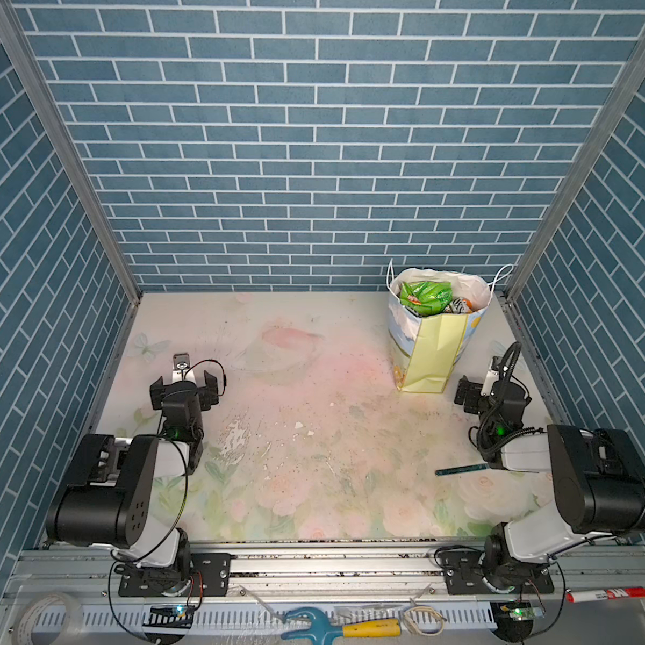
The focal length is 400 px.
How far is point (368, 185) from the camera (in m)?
1.006
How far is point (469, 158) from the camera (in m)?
0.950
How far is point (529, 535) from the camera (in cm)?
59.9
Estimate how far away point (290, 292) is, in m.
1.266
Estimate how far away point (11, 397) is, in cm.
75.4
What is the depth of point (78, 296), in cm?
99.7
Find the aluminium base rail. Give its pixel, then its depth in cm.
(381, 577), 76.3 cm
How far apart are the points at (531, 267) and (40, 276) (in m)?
1.291
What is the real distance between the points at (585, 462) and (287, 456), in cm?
58.8
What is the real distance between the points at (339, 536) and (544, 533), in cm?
38.8
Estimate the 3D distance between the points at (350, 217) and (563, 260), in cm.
57.2
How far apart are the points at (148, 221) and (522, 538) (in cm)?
110.2
